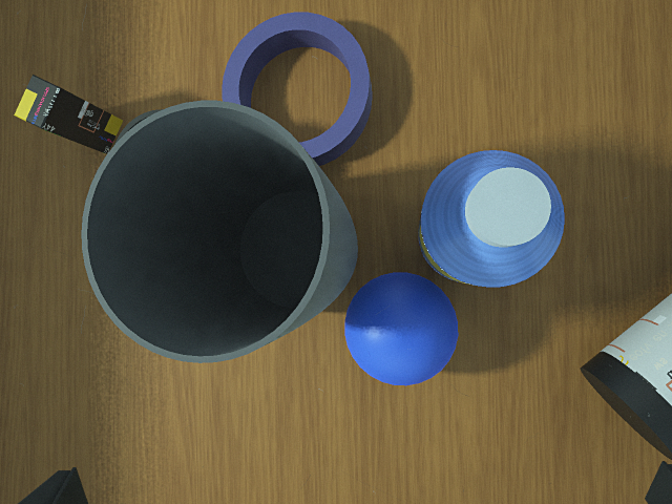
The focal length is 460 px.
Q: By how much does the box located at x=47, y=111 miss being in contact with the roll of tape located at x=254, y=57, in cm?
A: around 8.9 centimetres
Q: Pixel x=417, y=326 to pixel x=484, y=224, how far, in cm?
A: around 8.6 centimetres
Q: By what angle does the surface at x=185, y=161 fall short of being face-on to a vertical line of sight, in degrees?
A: around 89°
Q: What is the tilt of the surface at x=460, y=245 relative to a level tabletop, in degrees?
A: around 54°
